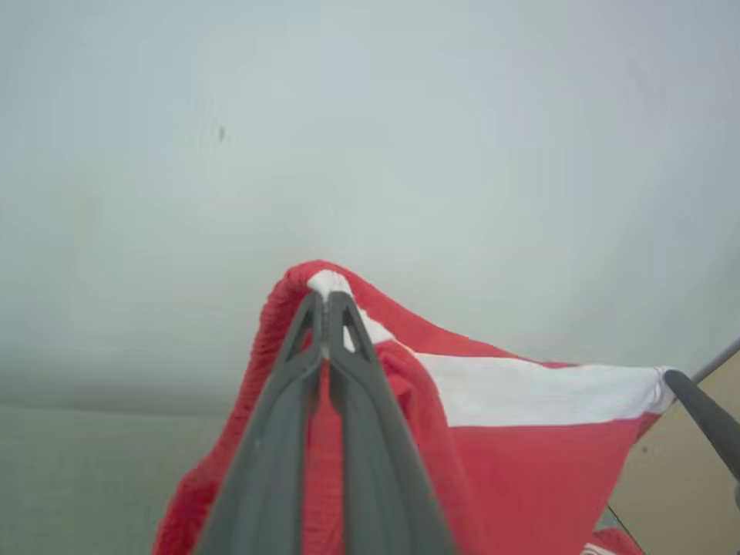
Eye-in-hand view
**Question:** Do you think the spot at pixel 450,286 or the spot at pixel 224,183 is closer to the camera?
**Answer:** the spot at pixel 224,183

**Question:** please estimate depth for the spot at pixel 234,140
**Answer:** 33.4 cm

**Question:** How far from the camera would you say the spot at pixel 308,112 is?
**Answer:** 34.9 cm

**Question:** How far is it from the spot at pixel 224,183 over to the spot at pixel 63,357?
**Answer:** 27.0 cm

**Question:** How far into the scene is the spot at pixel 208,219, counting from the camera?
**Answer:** 36.1 cm

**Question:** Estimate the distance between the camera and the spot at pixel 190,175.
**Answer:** 33.2 cm

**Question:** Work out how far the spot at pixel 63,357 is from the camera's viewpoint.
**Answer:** 36.8 cm

